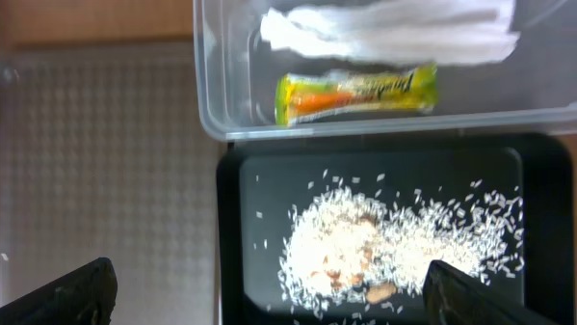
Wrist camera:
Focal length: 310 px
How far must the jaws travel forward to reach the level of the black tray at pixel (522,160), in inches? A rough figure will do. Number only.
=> 7
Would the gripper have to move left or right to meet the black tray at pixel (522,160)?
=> right
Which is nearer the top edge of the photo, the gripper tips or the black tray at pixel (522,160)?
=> the black tray at pixel (522,160)
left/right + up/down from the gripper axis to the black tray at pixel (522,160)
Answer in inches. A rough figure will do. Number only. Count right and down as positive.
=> (8, 1)
